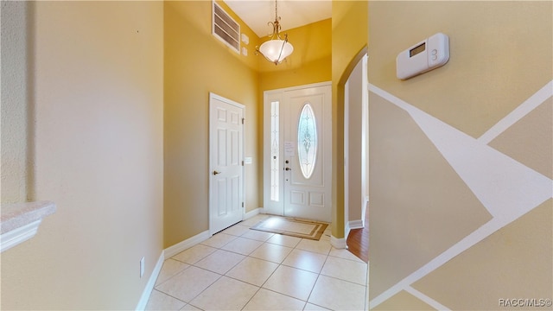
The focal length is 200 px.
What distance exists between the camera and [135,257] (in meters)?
1.50

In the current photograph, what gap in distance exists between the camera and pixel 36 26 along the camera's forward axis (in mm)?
735

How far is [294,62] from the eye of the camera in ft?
12.6

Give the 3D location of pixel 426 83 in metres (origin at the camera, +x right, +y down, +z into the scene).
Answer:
(0.51, -0.24, 0.69)

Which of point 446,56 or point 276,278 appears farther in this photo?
point 276,278

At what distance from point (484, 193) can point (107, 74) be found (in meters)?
1.75

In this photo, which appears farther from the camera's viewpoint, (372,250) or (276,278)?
(276,278)

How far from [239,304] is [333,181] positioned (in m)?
1.73

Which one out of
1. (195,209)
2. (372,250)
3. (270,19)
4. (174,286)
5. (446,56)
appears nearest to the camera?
(446,56)

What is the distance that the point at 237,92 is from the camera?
361cm

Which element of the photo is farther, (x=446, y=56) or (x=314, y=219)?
(x=314, y=219)

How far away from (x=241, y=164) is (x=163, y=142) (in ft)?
5.11

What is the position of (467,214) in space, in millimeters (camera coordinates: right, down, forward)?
(528, 164, 563)

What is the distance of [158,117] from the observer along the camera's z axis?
7.08ft

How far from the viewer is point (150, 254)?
1866mm

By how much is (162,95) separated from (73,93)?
1463 millimetres

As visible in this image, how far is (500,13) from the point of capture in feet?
1.62

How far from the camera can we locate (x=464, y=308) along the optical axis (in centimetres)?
56

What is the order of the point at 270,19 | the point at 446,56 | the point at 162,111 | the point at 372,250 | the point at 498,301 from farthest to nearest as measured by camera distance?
the point at 270,19 > the point at 162,111 > the point at 372,250 > the point at 446,56 > the point at 498,301

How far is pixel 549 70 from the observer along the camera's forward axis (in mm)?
409

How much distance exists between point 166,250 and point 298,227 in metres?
1.93

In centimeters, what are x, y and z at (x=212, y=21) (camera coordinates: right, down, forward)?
(-95, -201, 304)

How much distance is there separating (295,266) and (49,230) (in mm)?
2023
